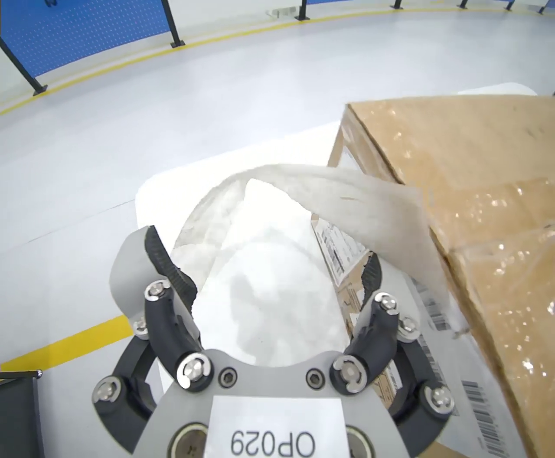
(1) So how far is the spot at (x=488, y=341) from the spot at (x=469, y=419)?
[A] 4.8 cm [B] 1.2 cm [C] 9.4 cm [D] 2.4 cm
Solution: [A]
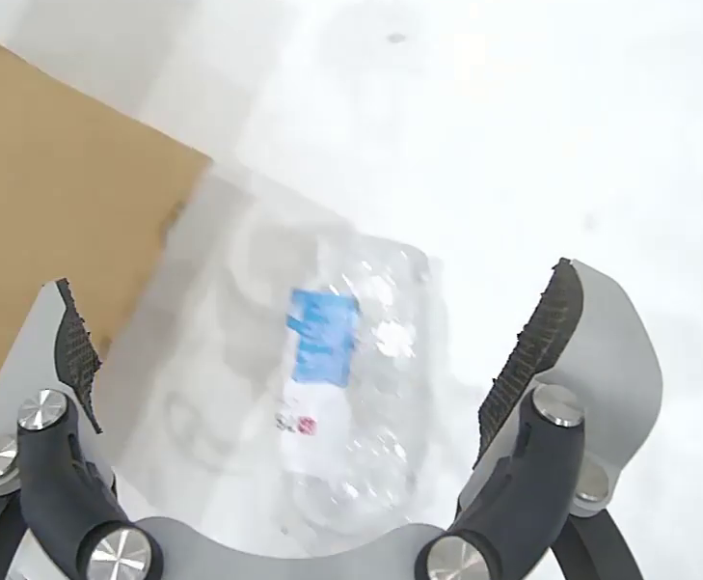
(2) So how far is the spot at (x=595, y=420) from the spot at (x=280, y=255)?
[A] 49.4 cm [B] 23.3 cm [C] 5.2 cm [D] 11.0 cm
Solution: [B]
